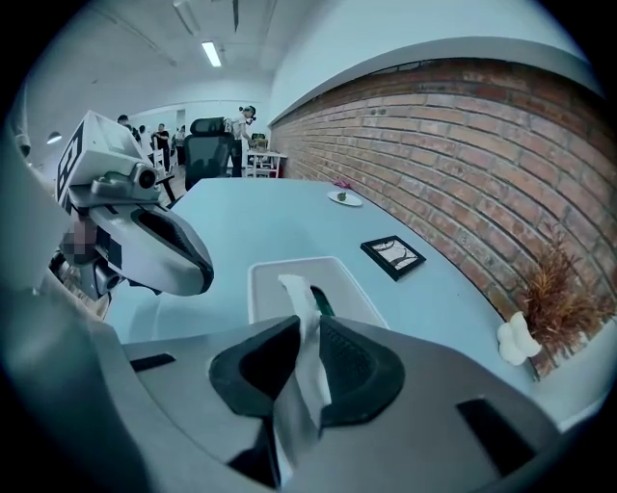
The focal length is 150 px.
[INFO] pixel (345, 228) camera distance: 39.6 cm
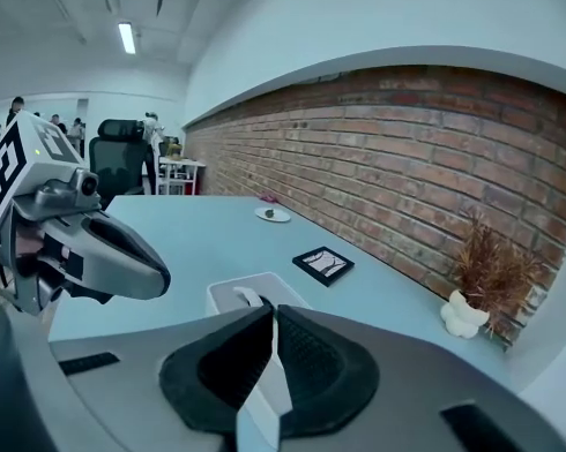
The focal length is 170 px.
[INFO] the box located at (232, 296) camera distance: 22.1 cm
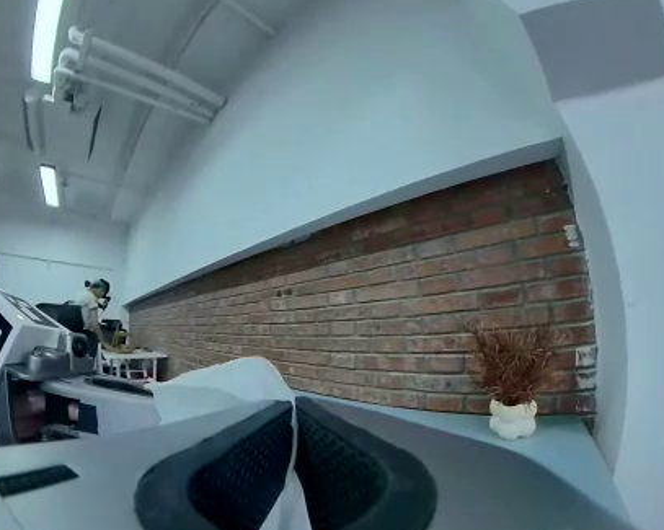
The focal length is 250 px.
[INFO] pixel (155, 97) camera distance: 147.9 cm
